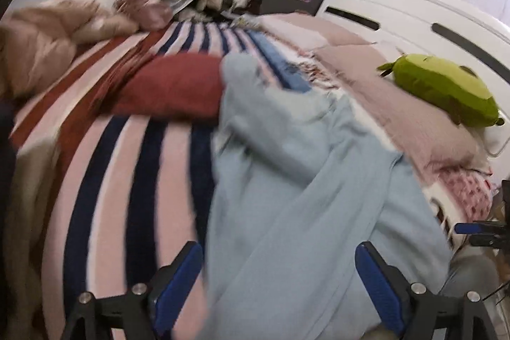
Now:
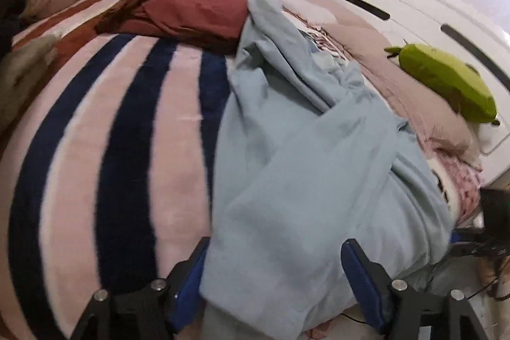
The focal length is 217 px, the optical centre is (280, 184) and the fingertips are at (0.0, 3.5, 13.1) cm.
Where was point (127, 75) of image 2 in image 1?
[125, 183]
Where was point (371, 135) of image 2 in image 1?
[353, 198]
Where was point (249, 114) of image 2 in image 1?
[231, 214]
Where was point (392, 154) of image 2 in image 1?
[378, 207]
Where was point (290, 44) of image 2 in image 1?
[266, 118]
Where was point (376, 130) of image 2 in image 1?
[360, 187]
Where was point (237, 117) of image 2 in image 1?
[222, 214]
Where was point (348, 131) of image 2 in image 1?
[327, 203]
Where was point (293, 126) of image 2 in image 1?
[273, 210]
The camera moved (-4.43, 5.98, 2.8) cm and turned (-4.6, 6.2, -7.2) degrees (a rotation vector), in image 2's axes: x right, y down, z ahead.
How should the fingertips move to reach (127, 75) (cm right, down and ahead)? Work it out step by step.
Match in image 1: (125, 183)
Lens distortion: too large to triangulate
Estimated depth ≈ 14.8 cm
Right of the camera ≈ -14.5 cm
Down from the camera ≈ -10.3 cm
From the fingertips = (right, down, depth) - fingertips = (-14.5, -10.3, 14.8) - (0.0, 3.5, 13.1) = (-14.5, -13.8, 1.7) cm
Between the fingers? no
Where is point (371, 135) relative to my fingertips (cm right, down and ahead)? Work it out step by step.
Match in image 1: (353, 198)
Lens distortion: too large to triangulate
Estimated depth ≈ 22.8 cm
Right of the camera ≈ 10.4 cm
Down from the camera ≈ -5.7 cm
From the fingertips = (right, down, depth) - fingertips = (10.4, -5.7, 22.8) - (0.0, 3.5, 13.1) = (10.4, -9.2, 9.7) cm
Between the fingers? no
